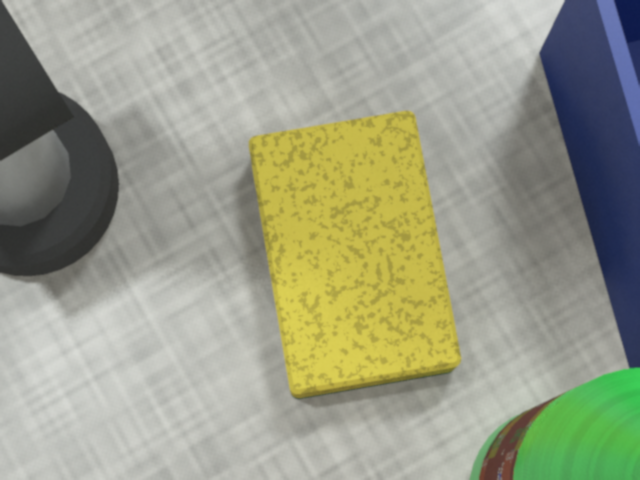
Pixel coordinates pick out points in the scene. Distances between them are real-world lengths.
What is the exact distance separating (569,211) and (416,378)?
10.3 cm

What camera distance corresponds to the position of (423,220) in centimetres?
64.8

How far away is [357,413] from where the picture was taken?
666 millimetres

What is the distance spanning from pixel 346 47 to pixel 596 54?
0.462 ft

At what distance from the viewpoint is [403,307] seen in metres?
0.64

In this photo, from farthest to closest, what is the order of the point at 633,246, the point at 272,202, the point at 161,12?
1. the point at 161,12
2. the point at 272,202
3. the point at 633,246

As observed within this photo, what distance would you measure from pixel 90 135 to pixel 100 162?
0.01m

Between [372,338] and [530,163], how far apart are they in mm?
116

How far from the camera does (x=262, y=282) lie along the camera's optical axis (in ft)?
2.22

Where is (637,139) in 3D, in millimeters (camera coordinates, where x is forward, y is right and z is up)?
(566, 119, 38)

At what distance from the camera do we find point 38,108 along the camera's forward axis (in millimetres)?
508

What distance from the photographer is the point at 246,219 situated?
682 millimetres

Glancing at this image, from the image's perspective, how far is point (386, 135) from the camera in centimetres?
65.5

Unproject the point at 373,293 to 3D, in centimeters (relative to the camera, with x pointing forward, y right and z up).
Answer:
(64.3, 2.3, -2.3)

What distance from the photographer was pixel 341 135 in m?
0.66

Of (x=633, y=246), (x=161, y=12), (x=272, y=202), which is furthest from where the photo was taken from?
(x=161, y=12)

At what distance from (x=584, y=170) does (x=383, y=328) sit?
114 millimetres

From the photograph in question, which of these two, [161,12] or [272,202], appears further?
[161,12]

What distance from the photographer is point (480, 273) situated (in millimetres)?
678

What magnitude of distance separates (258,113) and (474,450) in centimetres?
18.0

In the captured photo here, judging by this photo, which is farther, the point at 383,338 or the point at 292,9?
the point at 292,9

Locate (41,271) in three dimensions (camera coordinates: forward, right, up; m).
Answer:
(0.664, -0.122, -0.014)

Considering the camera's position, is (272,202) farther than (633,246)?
Yes
